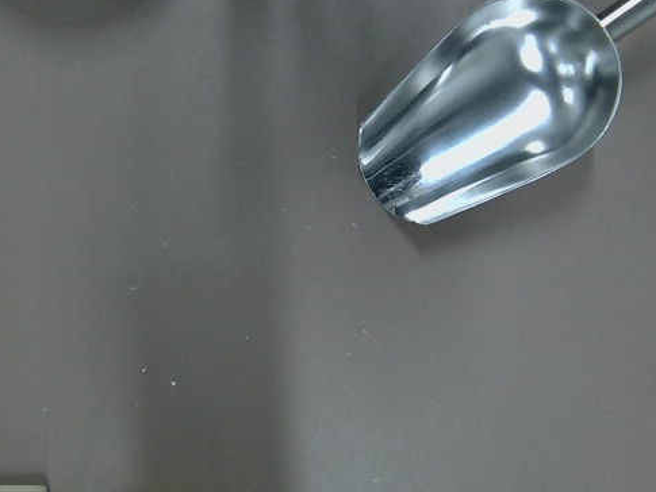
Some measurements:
1. camera to the surface at column 131, row 243 distance pls
Give it in centimeters.
Around 37.7 centimeters
2. How long would a straight line from the surface at column 131, row 243 to the surface at column 273, row 395 be in centimeters?
Around 12.5 centimeters
3. Checking: how far is the surface at column 273, row 395 from my camera right now in centimeters?
Around 37.2 centimeters
